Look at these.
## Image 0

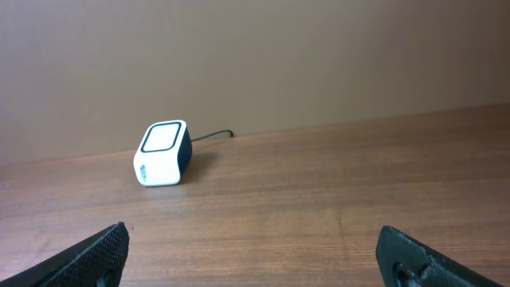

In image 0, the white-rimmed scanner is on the left.
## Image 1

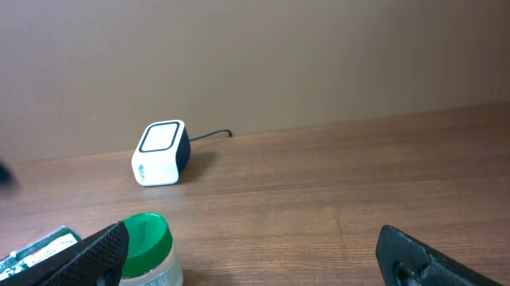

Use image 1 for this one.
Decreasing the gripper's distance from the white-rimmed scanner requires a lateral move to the left.
